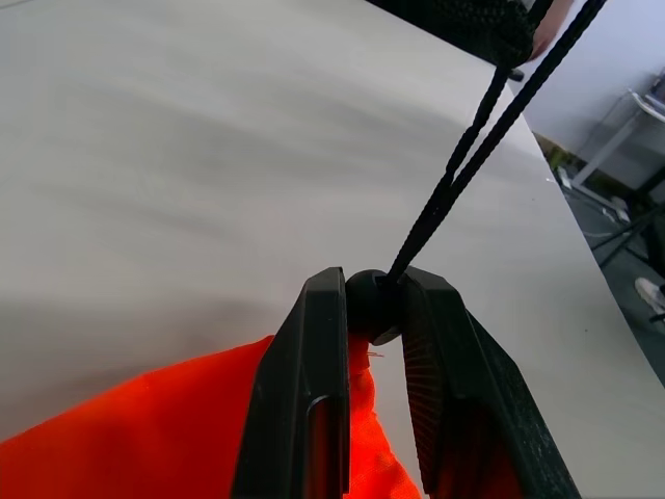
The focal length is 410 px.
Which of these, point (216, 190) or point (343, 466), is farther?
point (216, 190)

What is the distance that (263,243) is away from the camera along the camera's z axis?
16.3cm

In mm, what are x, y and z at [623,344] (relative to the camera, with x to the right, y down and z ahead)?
(160, 52, 223)

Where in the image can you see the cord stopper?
[370, 304]

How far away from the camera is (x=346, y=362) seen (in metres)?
0.066

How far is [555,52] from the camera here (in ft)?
0.240

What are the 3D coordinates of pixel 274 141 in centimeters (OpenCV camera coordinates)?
(-3.1, -5.7, 21.5)

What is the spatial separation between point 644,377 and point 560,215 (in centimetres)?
13.9

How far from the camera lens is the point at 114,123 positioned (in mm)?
176

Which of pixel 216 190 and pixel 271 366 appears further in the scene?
pixel 216 190

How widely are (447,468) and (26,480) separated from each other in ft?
0.283

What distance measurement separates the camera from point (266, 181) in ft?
0.623

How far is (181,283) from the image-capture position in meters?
0.136

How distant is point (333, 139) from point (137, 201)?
4.91 inches

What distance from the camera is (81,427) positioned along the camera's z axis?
0.093 m

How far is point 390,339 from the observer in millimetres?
99

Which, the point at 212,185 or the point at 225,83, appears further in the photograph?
the point at 225,83
